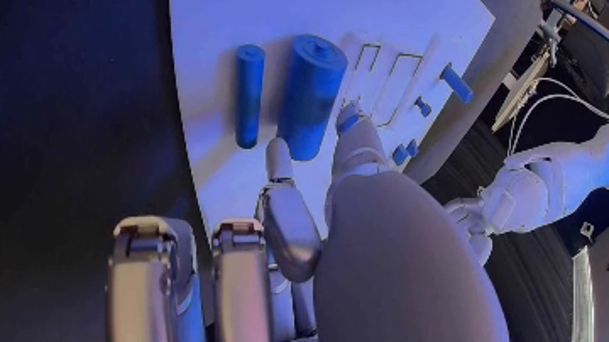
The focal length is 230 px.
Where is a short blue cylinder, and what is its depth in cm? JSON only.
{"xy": [318, 66], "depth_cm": 10.6}
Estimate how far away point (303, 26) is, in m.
0.116
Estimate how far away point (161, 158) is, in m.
0.113
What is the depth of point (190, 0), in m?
0.071
